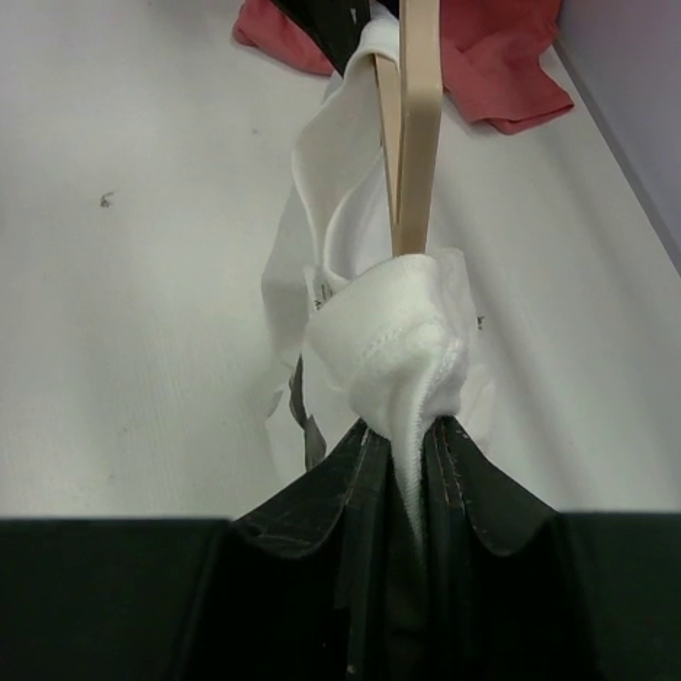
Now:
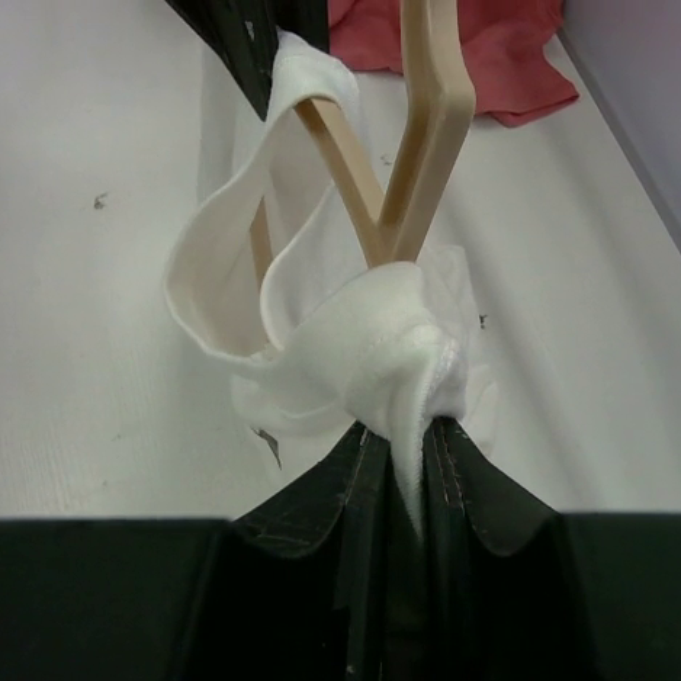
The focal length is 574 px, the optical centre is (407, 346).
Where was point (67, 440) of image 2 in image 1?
[75, 433]
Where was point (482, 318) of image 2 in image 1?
[480, 319]
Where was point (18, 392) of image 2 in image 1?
[26, 385]
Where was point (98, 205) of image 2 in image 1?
[104, 203]
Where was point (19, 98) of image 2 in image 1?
[27, 97]
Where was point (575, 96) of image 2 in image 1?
[570, 105]
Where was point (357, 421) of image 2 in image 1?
on the gripper
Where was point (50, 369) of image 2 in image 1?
[58, 363]
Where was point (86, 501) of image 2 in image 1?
[93, 492]
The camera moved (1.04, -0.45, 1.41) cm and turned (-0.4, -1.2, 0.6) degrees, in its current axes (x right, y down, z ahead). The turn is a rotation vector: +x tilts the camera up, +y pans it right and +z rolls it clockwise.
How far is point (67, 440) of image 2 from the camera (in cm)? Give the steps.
In image 1: (75, 433)
Lens distortion: small
Corrected for the turn = (75, 433) rotated by (0.4, 1.2, -0.6) degrees = (92, 431)
Parallax in x = 92 - 67 = 25 px
Pixels from centre = 92 - 407 = -315 px
Depth = (focal length * move right - pixels from centre * move ahead) / parallax = (574 * 1.04 - (-315) * 1.41) / 25 = (596.96 - (-444.15)) / 25 = 1041.11 / 25 = 41.6 cm
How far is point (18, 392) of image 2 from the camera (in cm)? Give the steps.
In image 1: (26, 385)
Lens distortion: small
Corrected for the turn = (26, 385) rotated by (0.4, 1.2, -0.6) degrees = (44, 384)
Parallax in x = 44 - 18 = 26 px
Pixels from centre = 44 - 407 = -363 px
Depth = (focal length * move right - pixels from centre * move ahead) / parallax = (574 * 1.04 - (-363) * 1.41) / 26 = (596.96 - (-511.83)) / 26 = 1108.79 / 26 = 42.6 cm
